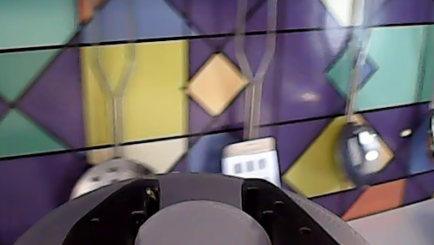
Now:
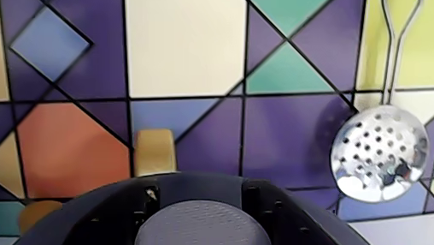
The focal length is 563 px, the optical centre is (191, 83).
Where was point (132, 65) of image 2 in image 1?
out of view
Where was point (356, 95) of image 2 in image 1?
[88, 151]
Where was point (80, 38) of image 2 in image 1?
out of view
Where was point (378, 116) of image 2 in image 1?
[112, 170]
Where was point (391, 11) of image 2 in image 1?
[109, 70]
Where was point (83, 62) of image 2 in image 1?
out of view
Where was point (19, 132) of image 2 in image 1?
out of view
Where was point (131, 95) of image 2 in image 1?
out of view
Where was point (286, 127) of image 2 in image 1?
[28, 187]
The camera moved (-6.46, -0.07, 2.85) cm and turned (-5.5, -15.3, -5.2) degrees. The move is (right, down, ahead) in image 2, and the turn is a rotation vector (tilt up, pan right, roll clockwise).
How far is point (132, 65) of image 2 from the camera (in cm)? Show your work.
In image 1: out of view, so can't triangulate
Estimated depth ~ 30.3 cm
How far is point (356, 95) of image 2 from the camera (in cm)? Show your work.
In image 1: (88, 151)
Lens distortion: small
Corrected for the turn = (88, 151) rotated by (5.5, 15.3, 5.2) degrees = (236, 93)
Parallax in x = 236 - 356 = -120 px
Pixels from centre = 236 - 191 = 45 px
Depth = (focal length * move right - pixels from centre * move ahead) / parallax = (563 * (-6.46) - 45 * 2.85) / (-120) = (-3636.98 - 128.25) / (-120) = -3765.23 / (-120) = 31.4 cm
